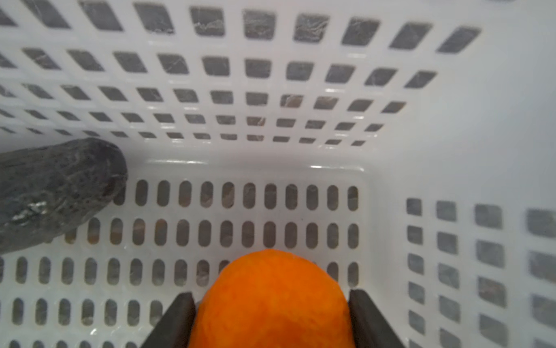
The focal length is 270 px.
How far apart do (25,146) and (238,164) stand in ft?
0.318

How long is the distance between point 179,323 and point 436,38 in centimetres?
9.9

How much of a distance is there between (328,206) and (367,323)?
0.191 ft

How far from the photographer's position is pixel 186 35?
0.219 ft

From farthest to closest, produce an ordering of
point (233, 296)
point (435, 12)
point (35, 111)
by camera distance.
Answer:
point (35, 111), point (233, 296), point (435, 12)

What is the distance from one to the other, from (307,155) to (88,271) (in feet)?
0.371

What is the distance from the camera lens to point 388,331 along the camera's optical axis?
7.8 cm

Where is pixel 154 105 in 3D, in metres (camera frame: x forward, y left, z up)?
(0.099, 0.046, 0.024)

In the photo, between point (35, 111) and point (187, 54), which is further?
point (35, 111)

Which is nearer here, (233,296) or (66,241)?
(233,296)

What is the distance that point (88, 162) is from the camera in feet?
0.365

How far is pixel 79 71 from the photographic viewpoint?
3.11 inches

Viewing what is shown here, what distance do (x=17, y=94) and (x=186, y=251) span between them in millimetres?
86

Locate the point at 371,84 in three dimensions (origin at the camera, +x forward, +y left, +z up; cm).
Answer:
(8.3, -2.8, 2.6)

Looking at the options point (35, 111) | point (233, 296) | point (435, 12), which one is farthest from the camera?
point (35, 111)

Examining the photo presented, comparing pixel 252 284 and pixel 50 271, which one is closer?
pixel 252 284

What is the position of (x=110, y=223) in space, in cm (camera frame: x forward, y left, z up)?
(12.5, 7.8, -2.1)

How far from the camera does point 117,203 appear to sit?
12.5 cm

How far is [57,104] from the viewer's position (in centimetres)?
9.8

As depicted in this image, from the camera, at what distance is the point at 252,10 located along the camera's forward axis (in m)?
0.061

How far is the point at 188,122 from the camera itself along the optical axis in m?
0.115

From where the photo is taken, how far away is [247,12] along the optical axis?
62 mm

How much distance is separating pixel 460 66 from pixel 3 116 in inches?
6.40
